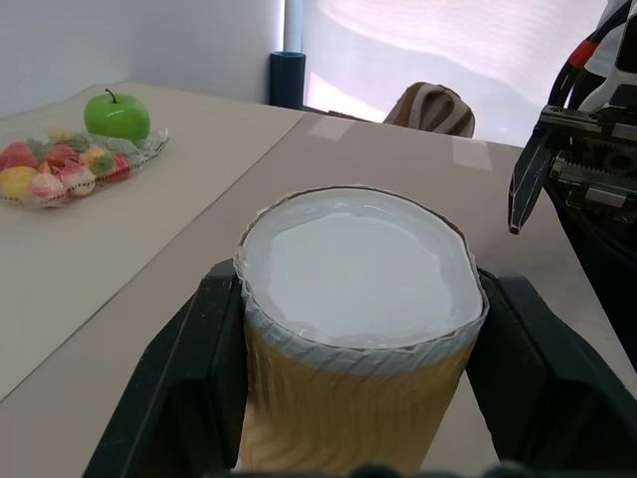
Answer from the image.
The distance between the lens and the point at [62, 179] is 396 millimeters.
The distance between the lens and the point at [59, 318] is 279 millimeters.
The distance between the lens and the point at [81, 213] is 393 millimeters.
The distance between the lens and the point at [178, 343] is 63 millimeters.
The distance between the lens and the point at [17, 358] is 249 millimeters.
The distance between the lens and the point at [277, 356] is 69 millimeters.
